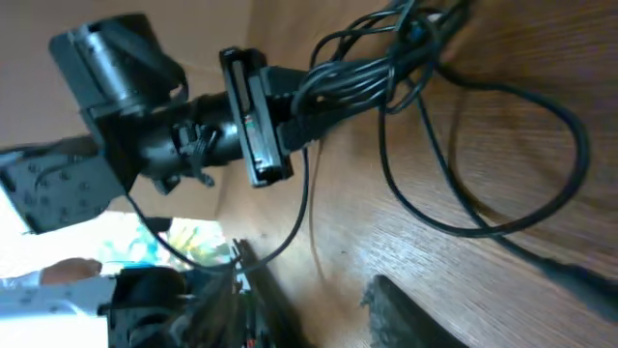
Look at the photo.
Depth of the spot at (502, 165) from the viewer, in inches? 5.7
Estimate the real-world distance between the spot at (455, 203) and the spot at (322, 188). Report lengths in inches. 6.2
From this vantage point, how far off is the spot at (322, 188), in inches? 12.2
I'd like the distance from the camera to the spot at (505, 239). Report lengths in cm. 13.9
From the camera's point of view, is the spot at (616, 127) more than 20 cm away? Nope
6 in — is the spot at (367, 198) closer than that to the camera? Nope
